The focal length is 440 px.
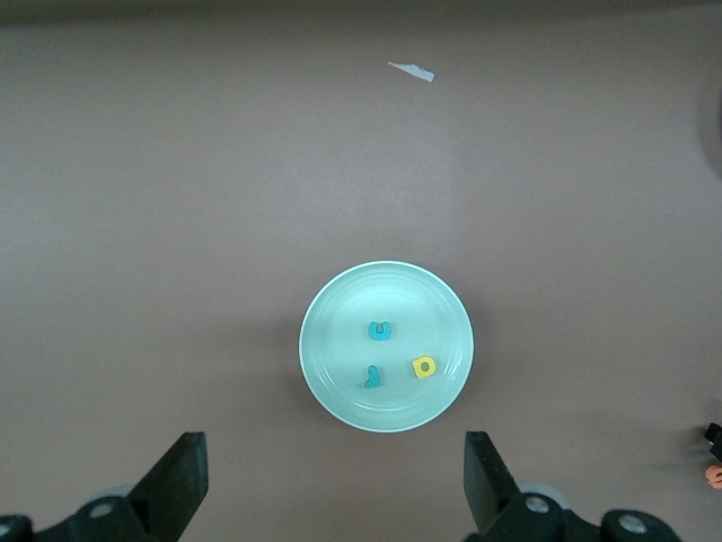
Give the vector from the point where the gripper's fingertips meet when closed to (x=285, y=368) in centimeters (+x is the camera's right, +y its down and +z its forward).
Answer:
(-8.4, 4.8, 35.9)

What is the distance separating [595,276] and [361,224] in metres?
0.28

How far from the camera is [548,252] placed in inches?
20.18

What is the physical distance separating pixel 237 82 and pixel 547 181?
377 mm

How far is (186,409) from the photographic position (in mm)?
526

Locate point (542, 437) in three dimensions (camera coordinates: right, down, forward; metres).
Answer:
(0.215, 0.196, 0.527)

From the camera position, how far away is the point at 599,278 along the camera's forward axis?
514 mm

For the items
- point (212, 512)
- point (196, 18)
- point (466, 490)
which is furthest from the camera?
point (212, 512)

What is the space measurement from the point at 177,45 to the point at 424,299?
40.9cm

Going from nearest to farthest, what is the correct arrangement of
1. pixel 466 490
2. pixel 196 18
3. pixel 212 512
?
pixel 466 490 → pixel 196 18 → pixel 212 512

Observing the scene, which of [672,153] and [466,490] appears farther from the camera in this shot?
[672,153]

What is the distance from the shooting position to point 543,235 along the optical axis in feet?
1.68

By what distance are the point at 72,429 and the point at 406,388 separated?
16.12 inches

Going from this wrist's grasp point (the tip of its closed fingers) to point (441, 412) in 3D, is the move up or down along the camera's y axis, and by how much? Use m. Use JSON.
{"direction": "down", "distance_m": 0.093}

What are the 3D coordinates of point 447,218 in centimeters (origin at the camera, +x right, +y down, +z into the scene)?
(9.7, -6.7, 51.1)

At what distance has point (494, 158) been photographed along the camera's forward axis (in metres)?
0.51

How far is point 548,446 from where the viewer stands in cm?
52.8

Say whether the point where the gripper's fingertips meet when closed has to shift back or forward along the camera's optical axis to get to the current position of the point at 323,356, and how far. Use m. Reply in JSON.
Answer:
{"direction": "forward", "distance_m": 0.348}

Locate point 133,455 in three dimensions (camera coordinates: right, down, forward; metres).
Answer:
(-0.282, 0.220, 0.530)

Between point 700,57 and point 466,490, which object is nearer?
point 466,490

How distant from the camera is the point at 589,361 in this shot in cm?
52.1

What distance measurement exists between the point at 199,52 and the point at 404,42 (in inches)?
9.31

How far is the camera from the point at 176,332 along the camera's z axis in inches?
20.49

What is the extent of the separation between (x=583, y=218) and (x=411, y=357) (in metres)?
0.26

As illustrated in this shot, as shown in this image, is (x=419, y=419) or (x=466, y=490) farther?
(x=419, y=419)

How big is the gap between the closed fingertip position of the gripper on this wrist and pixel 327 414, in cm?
37.8

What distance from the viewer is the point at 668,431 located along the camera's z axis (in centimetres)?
52.7
